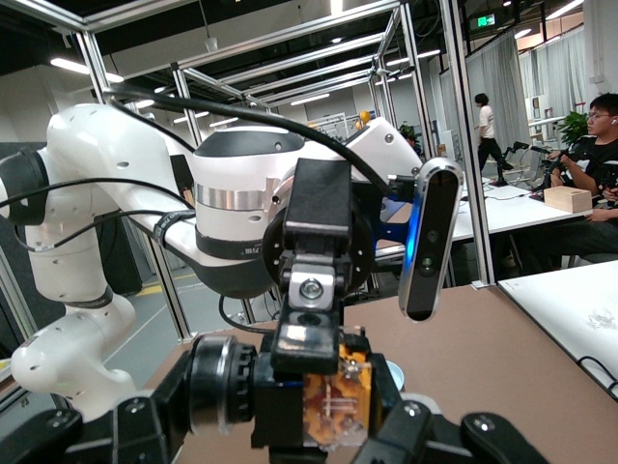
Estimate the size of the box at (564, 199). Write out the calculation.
Actual span ≈ 25.0 cm
Opposite edges: (545, 199), (591, 199)
Apparent span = 591 - 545 = 46 px
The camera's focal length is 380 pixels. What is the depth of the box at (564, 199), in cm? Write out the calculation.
Distance = focal length * actual span / apparent span = 380 * 25.0 / 46 = 206.5 cm
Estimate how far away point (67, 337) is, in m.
0.650
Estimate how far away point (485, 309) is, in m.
1.142
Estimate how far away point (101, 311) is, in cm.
71.8
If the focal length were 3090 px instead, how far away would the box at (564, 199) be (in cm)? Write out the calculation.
Distance = focal length * actual span / apparent span = 3090 * 25.0 / 46 = 1679.3 cm
